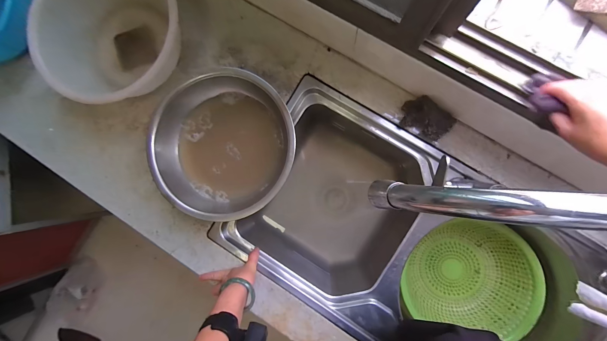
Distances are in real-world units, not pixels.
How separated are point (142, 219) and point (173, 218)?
2.67 inches

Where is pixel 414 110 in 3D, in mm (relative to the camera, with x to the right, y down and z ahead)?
(226, -121, 517)

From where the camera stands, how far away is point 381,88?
1.797 ft

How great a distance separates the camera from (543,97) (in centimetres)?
36.7

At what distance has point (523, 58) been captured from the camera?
390mm

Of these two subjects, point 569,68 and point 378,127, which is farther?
point 378,127

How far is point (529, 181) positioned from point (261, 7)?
0.68 m

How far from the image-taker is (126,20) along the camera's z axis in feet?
1.93

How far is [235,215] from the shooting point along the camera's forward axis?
507 mm

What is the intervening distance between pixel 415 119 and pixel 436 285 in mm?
486

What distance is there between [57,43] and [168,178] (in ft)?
1.27

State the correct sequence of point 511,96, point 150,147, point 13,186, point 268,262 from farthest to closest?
point 13,186 > point 268,262 > point 150,147 > point 511,96

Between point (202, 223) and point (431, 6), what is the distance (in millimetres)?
568

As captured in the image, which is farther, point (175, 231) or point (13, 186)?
point (13, 186)

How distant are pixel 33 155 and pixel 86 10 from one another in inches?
14.65

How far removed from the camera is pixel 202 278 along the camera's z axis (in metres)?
0.57

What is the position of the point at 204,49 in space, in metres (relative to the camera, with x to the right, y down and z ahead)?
(-0.231, -0.283, 0.593)

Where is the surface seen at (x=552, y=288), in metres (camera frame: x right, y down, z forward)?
(0.565, 0.267, 0.579)

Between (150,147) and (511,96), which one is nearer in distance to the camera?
(511,96)

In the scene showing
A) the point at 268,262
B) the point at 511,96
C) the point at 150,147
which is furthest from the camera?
the point at 268,262

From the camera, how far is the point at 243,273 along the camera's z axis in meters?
0.53

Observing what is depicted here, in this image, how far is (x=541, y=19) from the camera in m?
0.40

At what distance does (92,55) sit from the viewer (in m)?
0.59
